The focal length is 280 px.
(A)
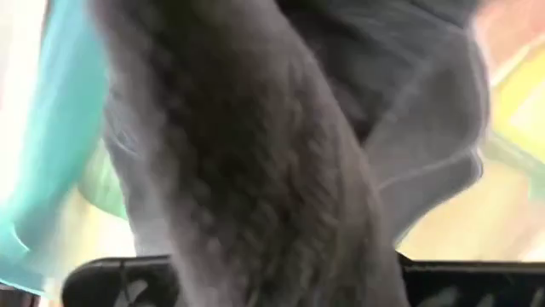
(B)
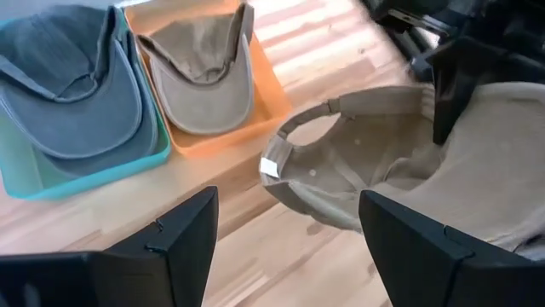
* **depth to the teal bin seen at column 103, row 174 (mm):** 369
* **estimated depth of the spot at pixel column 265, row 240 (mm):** 436
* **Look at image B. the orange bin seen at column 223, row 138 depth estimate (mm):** 424
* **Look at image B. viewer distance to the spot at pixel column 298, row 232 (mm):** 453
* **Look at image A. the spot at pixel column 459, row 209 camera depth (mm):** 222
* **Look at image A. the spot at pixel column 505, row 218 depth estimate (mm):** 227
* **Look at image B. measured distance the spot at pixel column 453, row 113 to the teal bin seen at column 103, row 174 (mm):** 409
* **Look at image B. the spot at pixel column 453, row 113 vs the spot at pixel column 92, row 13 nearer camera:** spot at pixel column 453, row 113
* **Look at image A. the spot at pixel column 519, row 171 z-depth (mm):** 215
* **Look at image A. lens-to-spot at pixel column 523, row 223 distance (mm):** 229
